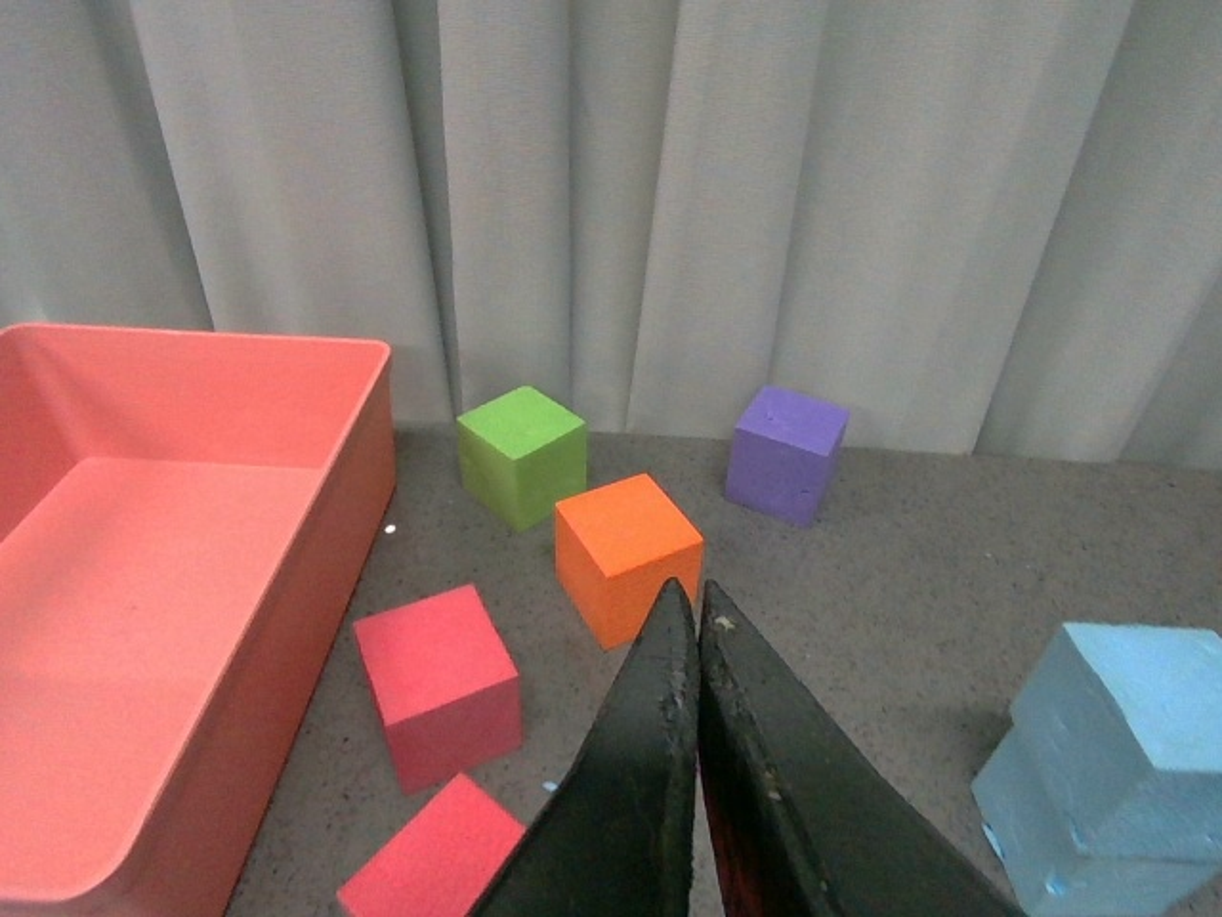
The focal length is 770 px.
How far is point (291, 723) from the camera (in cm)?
35.1
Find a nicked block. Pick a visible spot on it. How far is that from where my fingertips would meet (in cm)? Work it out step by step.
Where the fingertips would meet: pixel (687, 608), depth ≈ 10.2 cm
Nicked block: pixel (440, 667), depth ≈ 32.7 cm
Forward = object depth − fingertip depth = 32.7 − 10.2 = 22.5 cm
Right of the fingertips ≈ -8.3 cm
Down from the fingertips ≈ 6.7 cm
Straight-line distance = √(forward² + right² + down²) = √(22.5² + (-8.3)² + 6.7²) = 24.9 cm
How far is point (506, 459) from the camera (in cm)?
45.9
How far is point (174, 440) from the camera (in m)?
0.517
